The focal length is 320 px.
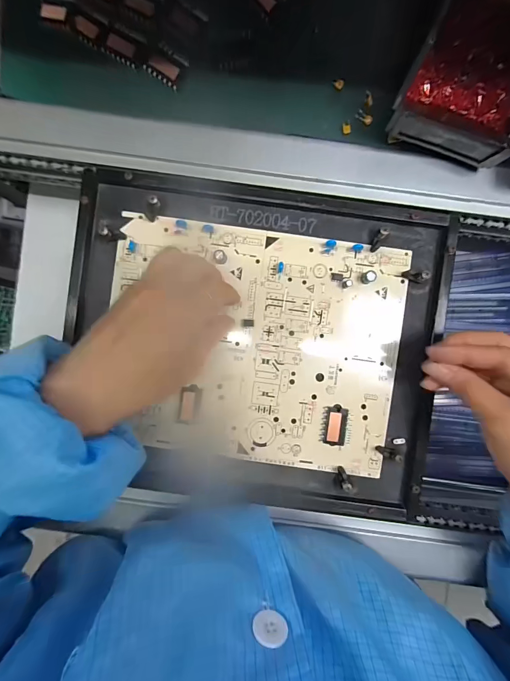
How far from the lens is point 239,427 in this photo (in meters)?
0.290

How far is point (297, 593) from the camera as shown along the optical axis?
19.8 cm

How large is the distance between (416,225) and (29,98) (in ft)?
1.162

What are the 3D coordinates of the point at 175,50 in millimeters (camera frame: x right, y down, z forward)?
(-68, -247, 272)

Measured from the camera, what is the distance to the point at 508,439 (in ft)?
0.690

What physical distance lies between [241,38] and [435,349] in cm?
30.6

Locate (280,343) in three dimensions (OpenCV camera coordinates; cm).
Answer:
(2.3, 0.3, 28.9)

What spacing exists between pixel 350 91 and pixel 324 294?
6.99 inches

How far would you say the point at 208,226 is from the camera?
0.914 ft

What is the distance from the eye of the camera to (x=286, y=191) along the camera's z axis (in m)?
0.285

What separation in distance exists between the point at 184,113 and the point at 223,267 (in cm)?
13.9

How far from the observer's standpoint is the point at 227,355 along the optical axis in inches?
11.37

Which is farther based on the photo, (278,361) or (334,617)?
(278,361)

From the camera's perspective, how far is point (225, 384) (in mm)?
290

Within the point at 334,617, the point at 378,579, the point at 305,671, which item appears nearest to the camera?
the point at 305,671

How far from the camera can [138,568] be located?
19.3 cm

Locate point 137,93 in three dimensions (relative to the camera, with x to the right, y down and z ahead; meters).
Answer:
(-0.102, -0.214, 0.276)

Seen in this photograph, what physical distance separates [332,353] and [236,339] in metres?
0.088

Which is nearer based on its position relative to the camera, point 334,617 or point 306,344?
point 334,617

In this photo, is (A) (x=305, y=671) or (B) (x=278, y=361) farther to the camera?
(B) (x=278, y=361)

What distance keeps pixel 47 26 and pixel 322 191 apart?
26.9 cm

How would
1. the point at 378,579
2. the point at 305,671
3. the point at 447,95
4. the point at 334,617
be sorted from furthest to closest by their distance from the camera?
1. the point at 447,95
2. the point at 378,579
3. the point at 334,617
4. the point at 305,671

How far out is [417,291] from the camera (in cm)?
28.8
